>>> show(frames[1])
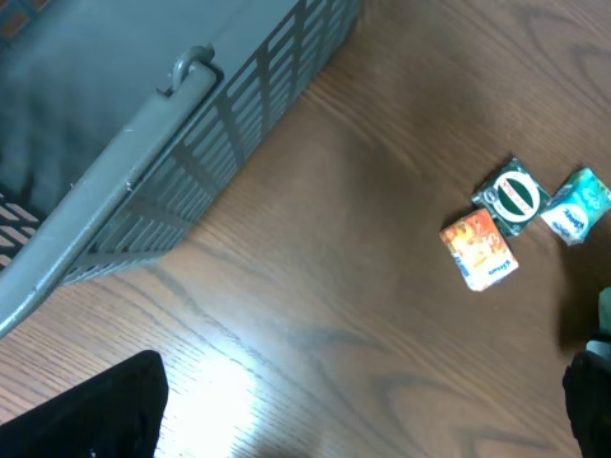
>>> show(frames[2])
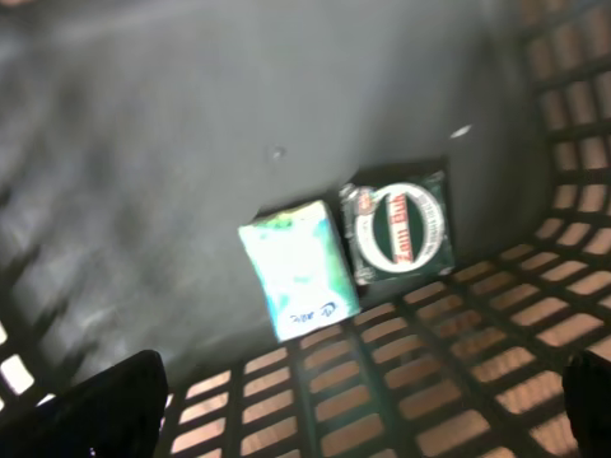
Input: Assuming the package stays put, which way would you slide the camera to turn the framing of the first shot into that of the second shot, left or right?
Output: right
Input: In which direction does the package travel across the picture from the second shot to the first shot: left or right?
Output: right
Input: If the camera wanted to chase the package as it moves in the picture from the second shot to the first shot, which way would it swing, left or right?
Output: right
